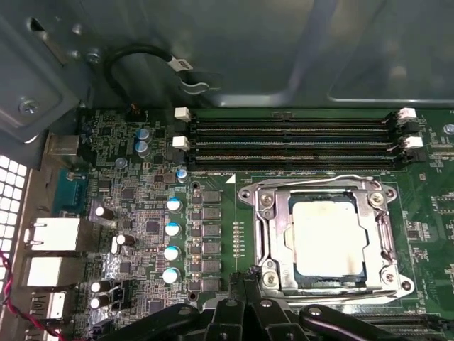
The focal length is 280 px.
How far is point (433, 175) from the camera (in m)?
0.189
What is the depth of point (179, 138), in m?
0.174
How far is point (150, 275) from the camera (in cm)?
16.8
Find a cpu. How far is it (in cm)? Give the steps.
Pixel: (327, 237)
Edge pixels: (325, 201), (327, 276)
Size in pixels = sqrt((327 - 325)^2 + (276 - 201)^2) = 75 px
Physical size: about 4.4 cm
Depth = focal length * physical size / size in pixels = 280 * 4.4 / 75 = 16.4 cm
